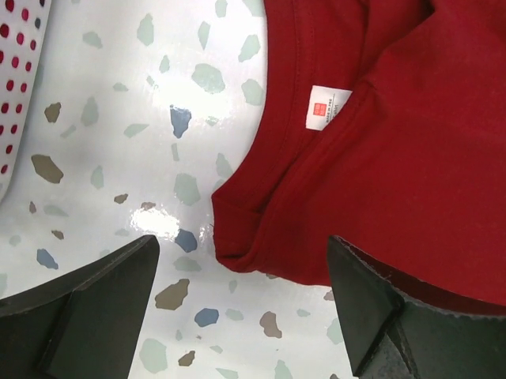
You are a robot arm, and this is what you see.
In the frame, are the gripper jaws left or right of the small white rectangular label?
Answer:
Left.
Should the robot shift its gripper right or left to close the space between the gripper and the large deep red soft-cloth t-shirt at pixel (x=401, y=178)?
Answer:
Right.
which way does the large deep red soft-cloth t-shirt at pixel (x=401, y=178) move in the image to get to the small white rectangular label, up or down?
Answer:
Up.
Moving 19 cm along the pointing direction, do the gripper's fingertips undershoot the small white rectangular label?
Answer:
No.
